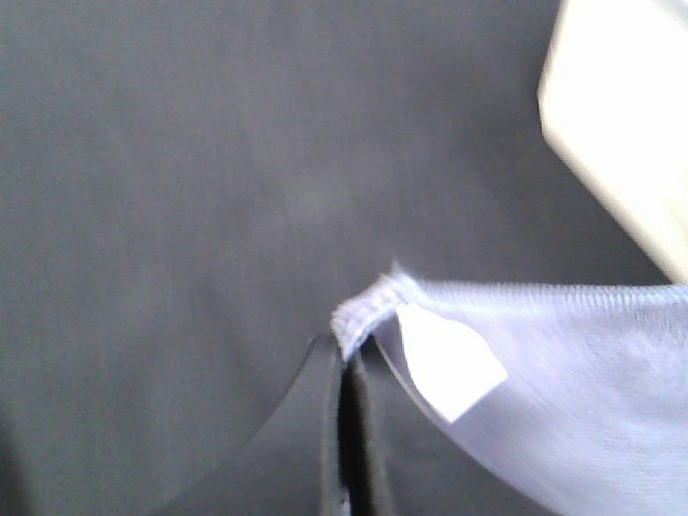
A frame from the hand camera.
In camera coordinates, the spot at <215, 485> has a depth of 2.6 inches.
In camera coordinates, the spot at <201, 491> has a depth of 2.5 inches.
In camera coordinates, the spot at <411, 412> has a depth of 3.3 inches.
In camera coordinates, the spot at <276, 430> has a depth of 3.1 inches.
In camera coordinates, the spot at <364, 356> has a depth of 4.1 inches.
In camera coordinates, the spot at <409, 466> has a depth of 2.7 inches.
From where the picture was taken, the spot at <291, 493> is about 2.5 inches away.
The distance separating the spot at <215, 485> and the spot at <364, 356> is roughly 1.7 inches.
